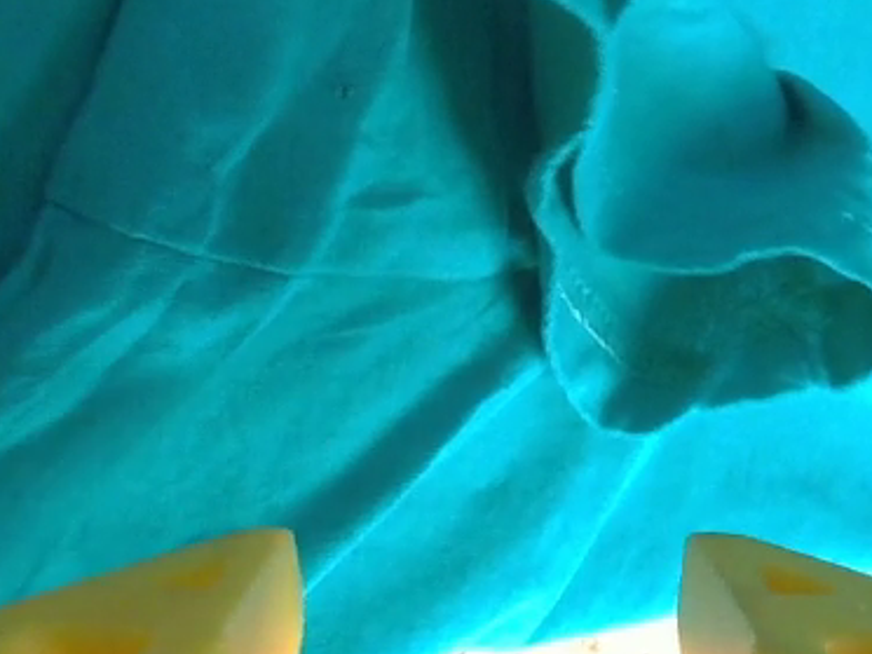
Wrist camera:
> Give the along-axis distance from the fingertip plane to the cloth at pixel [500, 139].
6.5 cm
